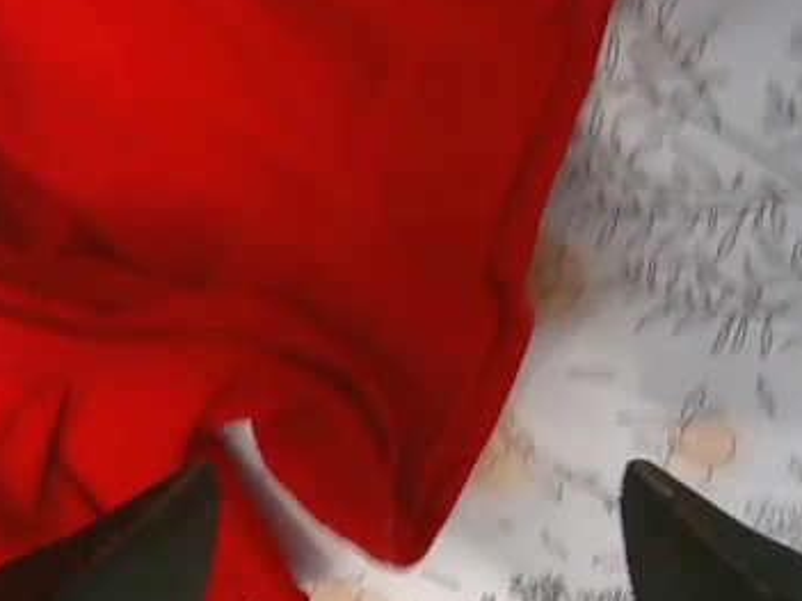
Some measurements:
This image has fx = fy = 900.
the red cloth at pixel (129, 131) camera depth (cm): 16
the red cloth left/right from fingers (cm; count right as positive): -5
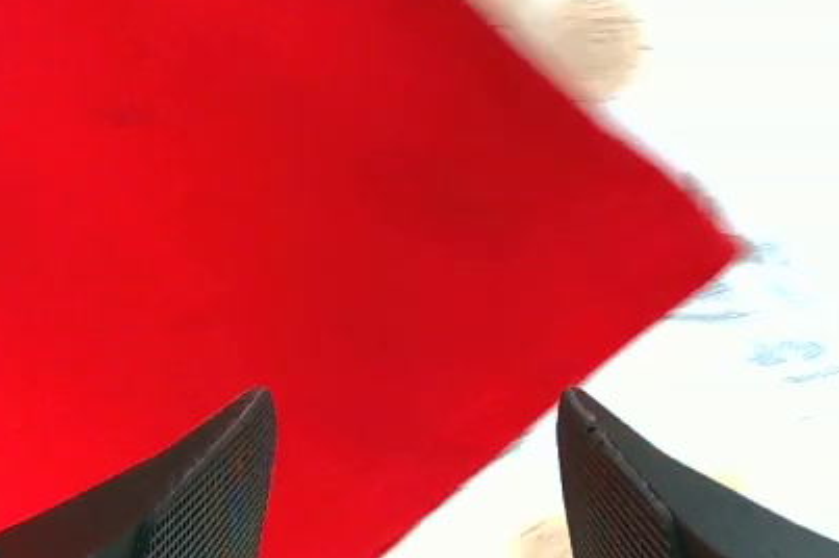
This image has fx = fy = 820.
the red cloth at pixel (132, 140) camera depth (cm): 22
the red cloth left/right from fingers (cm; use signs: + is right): -8
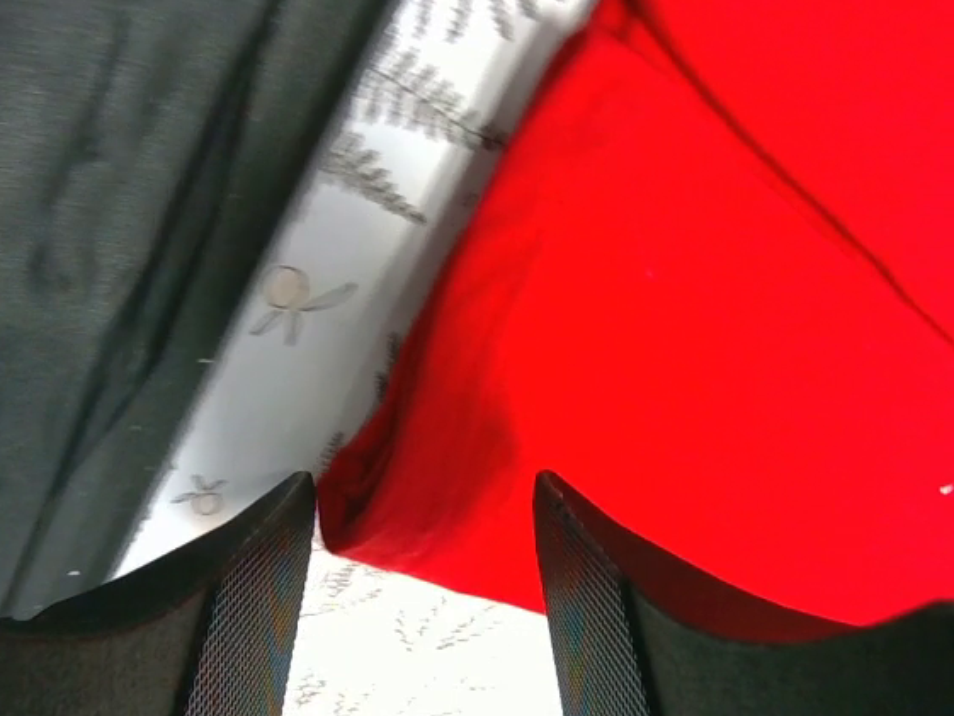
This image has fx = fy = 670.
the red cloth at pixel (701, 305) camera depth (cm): 15
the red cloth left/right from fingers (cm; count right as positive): +6
